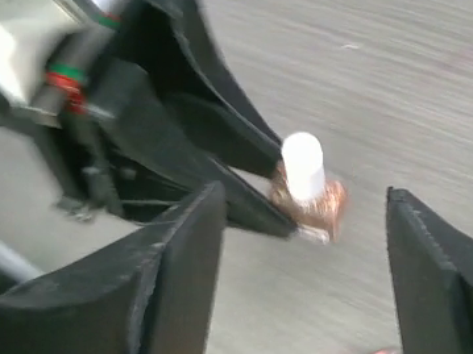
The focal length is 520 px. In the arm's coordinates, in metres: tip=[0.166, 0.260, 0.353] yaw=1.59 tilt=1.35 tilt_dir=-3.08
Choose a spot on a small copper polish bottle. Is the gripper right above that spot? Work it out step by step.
Small copper polish bottle: at (311, 198)
Where the gripper would land: (386, 333)
Error right in the image ≈ -0.012 m
Error up in the image ≈ 0.027 m
Image right, in the arm's axes = (cos(yaw), sin(yaw)) = (cos(1.59), sin(1.59)) = (-0.019, 1.000)
Image up, in the arm's axes = (-sin(yaw), cos(yaw)) = (-1.000, -0.019)
Move = error right · image right + error up · image up = -0.012 · (-0.019, 1.000) + 0.027 · (-1.000, -0.019) = (-0.027, -0.013) m
Target = tip + move = (0.166, 0.260) + (-0.027, -0.013) = (0.139, 0.247) m
Length of the move = √((-0.027)² + (-0.013)²) = 0.030 m
Lined up (within 0.02 m)? 0.030 ≥ 0.02, so no
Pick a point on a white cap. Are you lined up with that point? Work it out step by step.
White cap: at (302, 154)
Where the gripper would land: (386, 333)
Error right in the image ≈ -0.009 m
Error up in the image ≈ 0.033 m
Image right, in the arm's axes = (cos(yaw), sin(yaw)) = (cos(1.59), sin(1.59)) = (-0.019, 1.000)
Image up, in the arm's axes = (-sin(yaw), cos(yaw)) = (-1.000, -0.019)
Move = error right · image right + error up · image up = -0.009 · (-0.019, 1.000) + 0.033 · (-1.000, -0.019) = (-0.033, -0.010) m
Target = tip + move = (0.166, 0.260) + (-0.033, -0.010) = (0.133, 0.250) m
Length of the move = √((-0.033)² + (-0.010)²) = 0.034 m
Lined up (within 0.02 m)? 0.034 ≥ 0.02, so no
